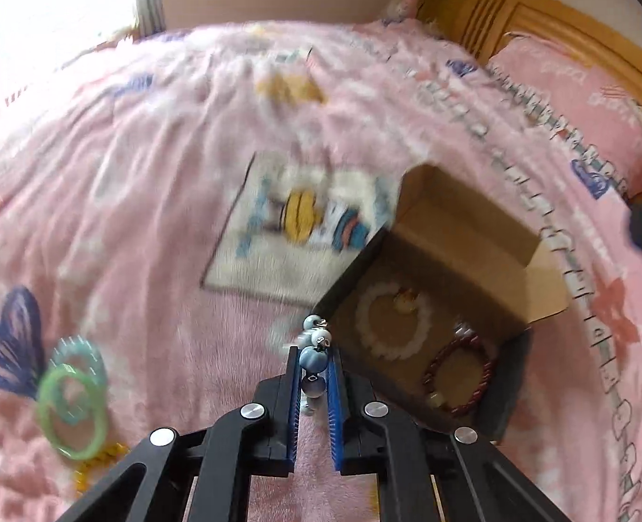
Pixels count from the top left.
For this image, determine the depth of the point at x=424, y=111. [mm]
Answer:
approximately 431 millimetres
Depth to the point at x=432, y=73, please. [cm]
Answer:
approximately 64.4 centimetres
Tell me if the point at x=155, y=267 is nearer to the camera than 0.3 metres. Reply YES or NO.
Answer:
YES
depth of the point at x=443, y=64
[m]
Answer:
approximately 0.710 metres
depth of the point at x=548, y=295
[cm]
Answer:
approximately 20.1 centimetres
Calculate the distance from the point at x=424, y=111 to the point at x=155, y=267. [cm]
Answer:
approximately 46.5 centimetres
